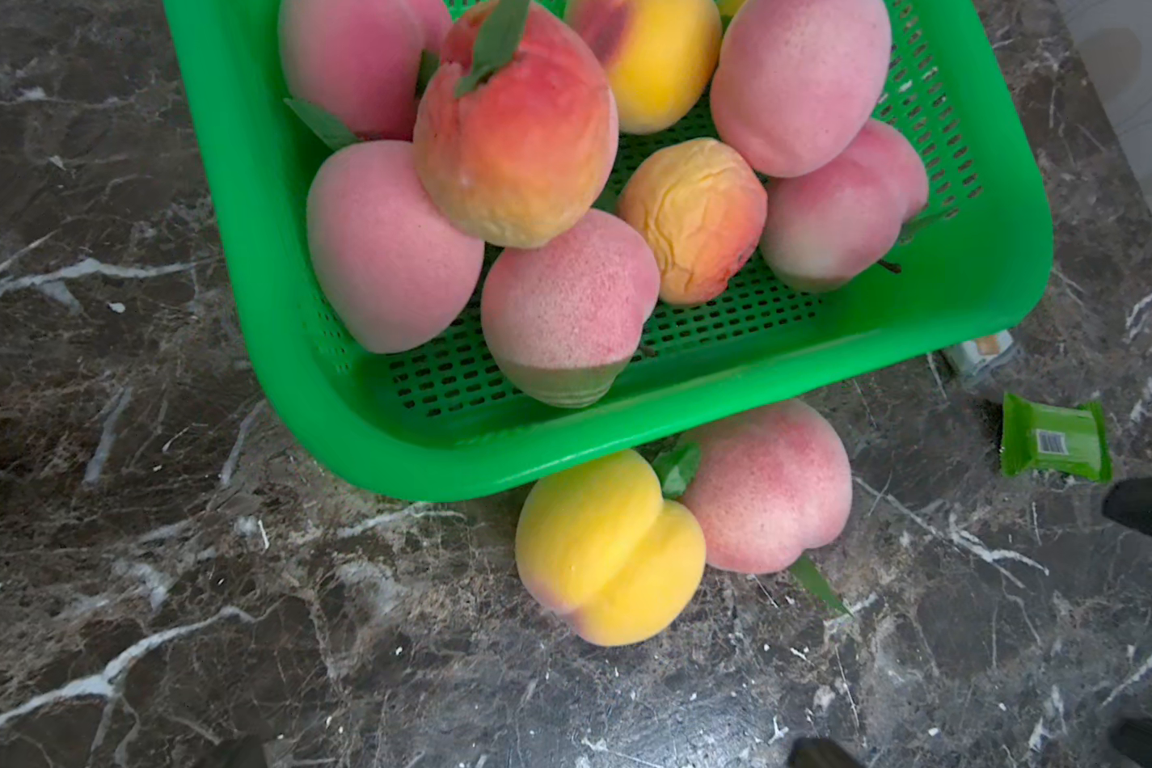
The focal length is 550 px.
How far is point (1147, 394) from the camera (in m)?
0.416
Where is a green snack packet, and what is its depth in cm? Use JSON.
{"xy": [1057, 439], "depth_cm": 36.1}
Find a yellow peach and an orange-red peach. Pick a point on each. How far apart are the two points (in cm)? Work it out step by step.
Yellow peach: at (695, 196), depth ≈ 25.3 cm
Orange-red peach: at (517, 145), depth ≈ 16.5 cm
Difference in the image plane ≈ 8.5 cm
Depth difference = 25.3 − 16.5 = 8.8 cm
Distance = √(difference in the image plane² + depth difference²) = √(8.5² + 8.8²) = 12.2 cm
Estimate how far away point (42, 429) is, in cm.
23.6
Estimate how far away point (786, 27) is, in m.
0.233
